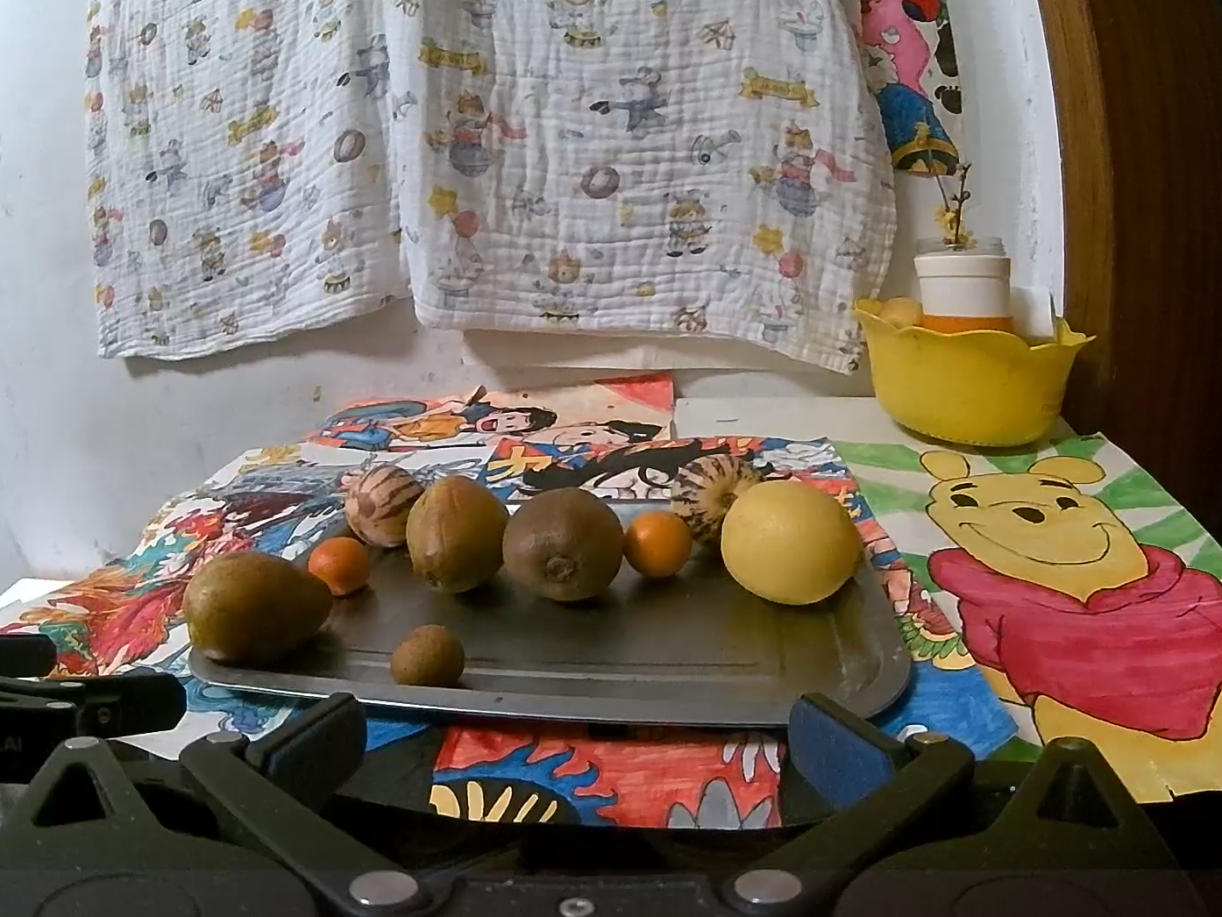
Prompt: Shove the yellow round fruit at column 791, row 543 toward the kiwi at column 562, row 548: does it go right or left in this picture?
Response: left

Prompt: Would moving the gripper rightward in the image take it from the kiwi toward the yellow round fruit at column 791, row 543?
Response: yes

